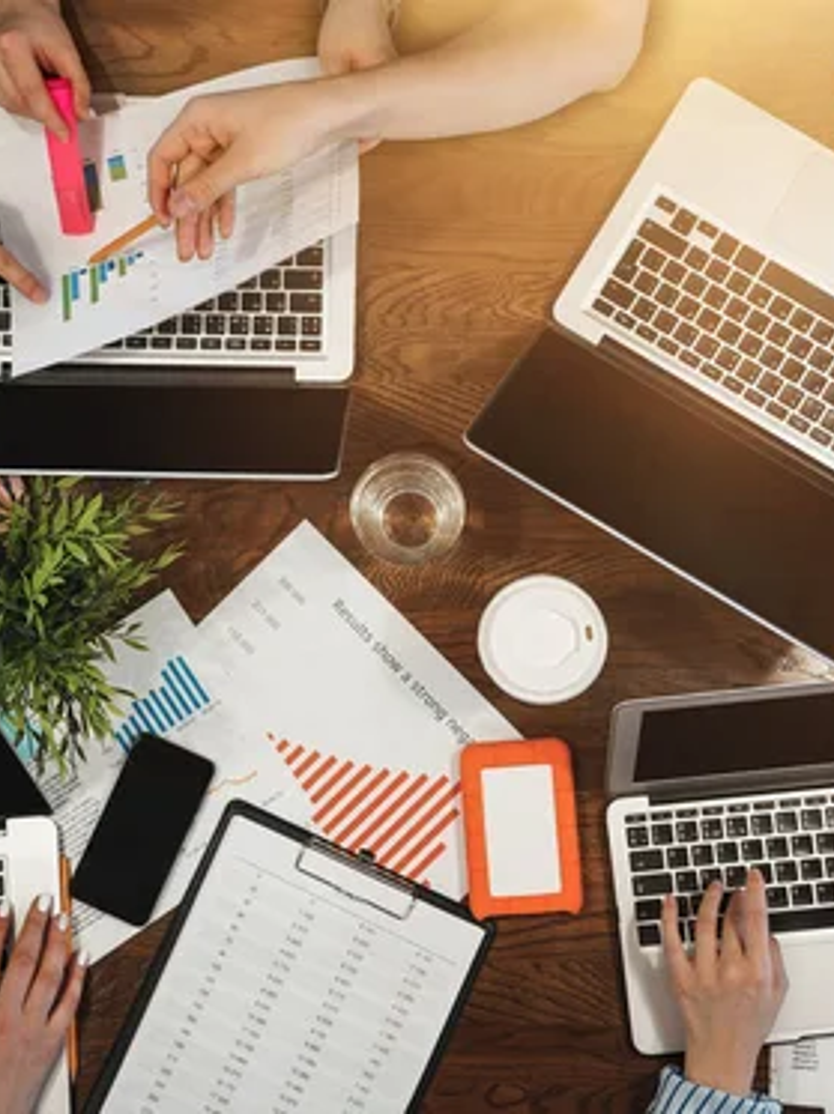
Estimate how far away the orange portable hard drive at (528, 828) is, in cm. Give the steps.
Edge pixels: (513, 739), (527, 916)
Real size across the line of sight ≈ 17.0 cm
Size in the image = √((527 − 513)² + (916 − 739)²) = 178 px
Focal length ≈ 1380 px
Depth = focal length × real size ÷ size in the image = 1380 × 17.0 ÷ 178 = 131.8 cm
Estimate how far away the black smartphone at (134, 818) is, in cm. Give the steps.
Edge pixels: (179, 745), (104, 913)
Real size across the line of sight ≈ 17.8 cm
Size in the image = √((179 − 104)² + (913 − 745)²) = 184 px
Depth = focal length × real size ÷ size in the image = 1380 × 17.8 ÷ 184 = 133.5 cm
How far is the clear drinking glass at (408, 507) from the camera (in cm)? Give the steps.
Edge pixels: (348, 507), (467, 507)
Real size across the line of sight ≈ 11.7 cm
Size in the image = 467 − 348 = 119 px
Depth = focal length × real size ÷ size in the image = 1380 × 11.7 ÷ 119 = 135.7 cm
